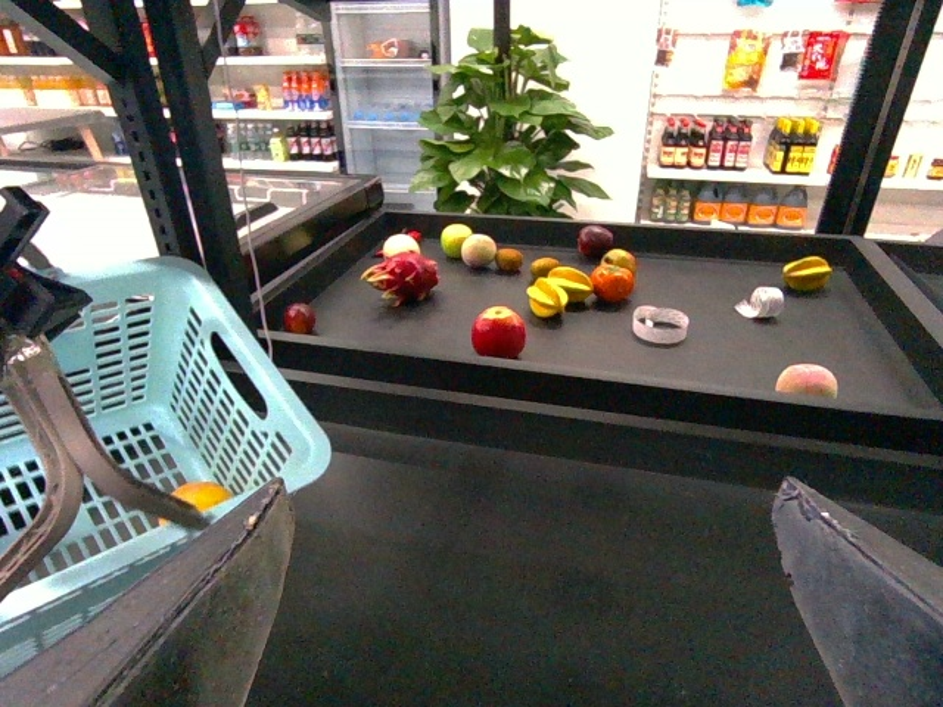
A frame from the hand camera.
Judging by eye, the basket at (x=139, y=360) is 23 inches from the camera.
The dragon fruit at (x=407, y=276) measures 4 inches across.
In this image, the depth of the red apple at (x=498, y=332) is roughly 38 inches.
